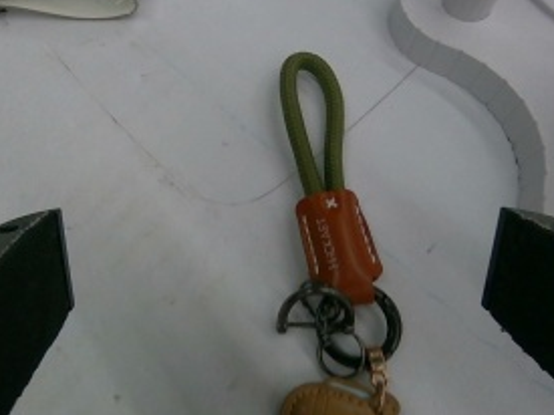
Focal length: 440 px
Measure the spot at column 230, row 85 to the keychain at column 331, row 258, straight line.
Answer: roughly 90mm
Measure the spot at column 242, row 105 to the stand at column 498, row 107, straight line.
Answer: roughly 102mm
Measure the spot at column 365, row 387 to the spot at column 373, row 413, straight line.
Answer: roughly 8mm
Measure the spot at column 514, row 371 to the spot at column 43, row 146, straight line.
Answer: roughly 191mm
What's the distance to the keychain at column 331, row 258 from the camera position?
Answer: roughly 146mm
